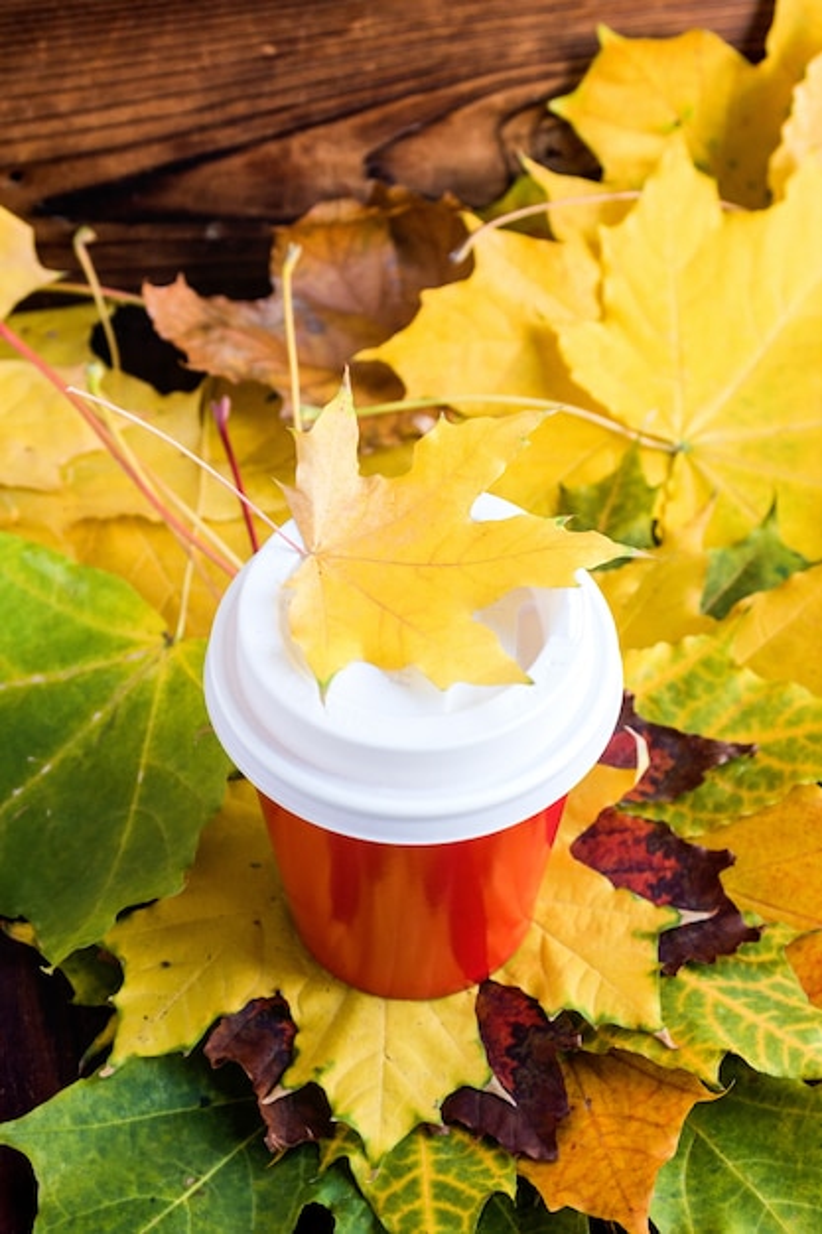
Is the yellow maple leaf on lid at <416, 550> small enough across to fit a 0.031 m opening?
nope
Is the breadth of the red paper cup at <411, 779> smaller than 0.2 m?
yep
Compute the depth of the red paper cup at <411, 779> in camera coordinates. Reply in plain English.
The estimated depth of the red paper cup at <411, 779> from the camera is 0.427 m.
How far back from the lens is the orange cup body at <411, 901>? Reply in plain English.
The distance from the camera to the orange cup body at <411, 901> is 0.471 m.
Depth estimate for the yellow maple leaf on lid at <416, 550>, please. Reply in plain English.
The yellow maple leaf on lid at <416, 550> is at a depth of 0.437 m.
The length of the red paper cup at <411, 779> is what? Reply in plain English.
A ruler laid along the red paper cup at <411, 779> would read about 0.108 m.
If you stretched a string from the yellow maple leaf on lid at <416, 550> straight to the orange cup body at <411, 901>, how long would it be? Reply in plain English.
The straight-line distance between the yellow maple leaf on lid at <416, 550> and the orange cup body at <411, 901> is 0.087 m.
